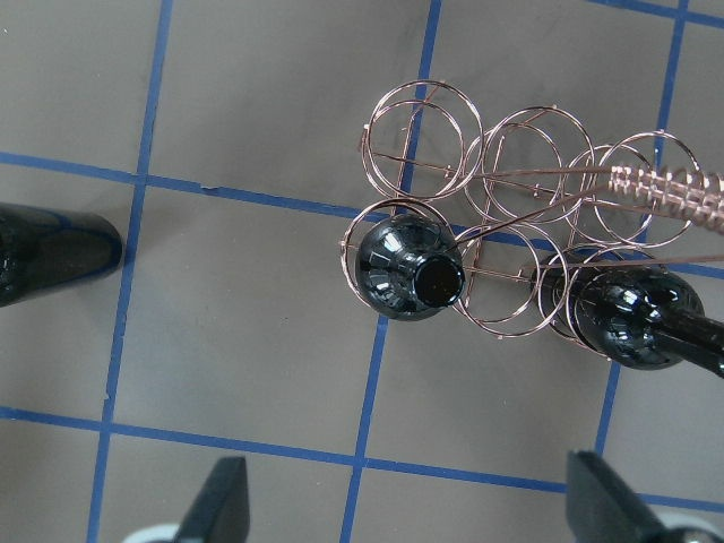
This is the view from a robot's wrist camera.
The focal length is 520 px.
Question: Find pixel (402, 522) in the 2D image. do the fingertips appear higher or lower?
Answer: higher

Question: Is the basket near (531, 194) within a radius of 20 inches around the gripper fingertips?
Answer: yes

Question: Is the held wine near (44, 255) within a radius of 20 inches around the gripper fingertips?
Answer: yes

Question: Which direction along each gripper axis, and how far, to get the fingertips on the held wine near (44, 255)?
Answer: left: 9.1 inches; up: 2.0 inches; forward: 8.0 inches

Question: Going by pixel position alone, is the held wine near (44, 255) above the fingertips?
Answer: yes

